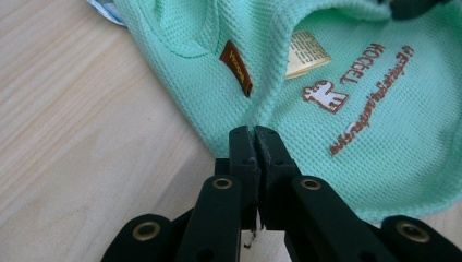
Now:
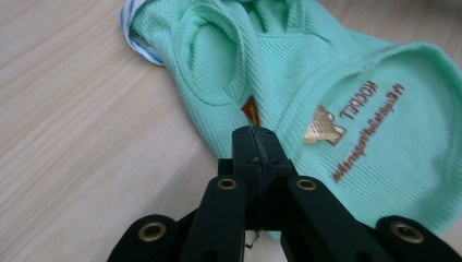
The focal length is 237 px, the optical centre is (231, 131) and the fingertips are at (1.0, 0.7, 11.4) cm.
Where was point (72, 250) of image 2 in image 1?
[49, 220]
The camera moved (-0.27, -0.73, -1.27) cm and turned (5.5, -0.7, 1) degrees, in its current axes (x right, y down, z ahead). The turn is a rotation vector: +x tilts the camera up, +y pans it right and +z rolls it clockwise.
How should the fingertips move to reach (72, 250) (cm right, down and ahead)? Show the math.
In image 1: (49, 220)
Lens distortion: small
Corrected for the turn = (49, 220) rotated by (-5.5, 0.7, -1) degrees = (48, 249)
Parallax in x = 48 − 72 = -24 px
Pixels from centre = 48 − 231 = -183 px
Depth = (focal length × move right − pixels from centre × move ahead) ÷ parallax = (237 × (-0.27) − (-183) × (-1.27)) ÷ (-24) = (-63.99 − 232.41) ÷ (-24) = -296.4 ÷ (-24) = 12.3 cm
Right of the camera = (x − centre x) × depth ÷ focal length = (72 − 231) × 12.3 ÷ 237 = -8.3 cm
Down from the camera = (y − centre y) × depth ÷ focal length = (250 − 131) × 12.3 ÷ 237 = 6.2 cm
Offset = (right, down, depth) − fingertips = (-8.3, 6.2, 12.3) − (1.0, 0.7, 11.4) = (-9.3, 5.5, 0.9) cm
Would the fingertips close on that exact spot? no
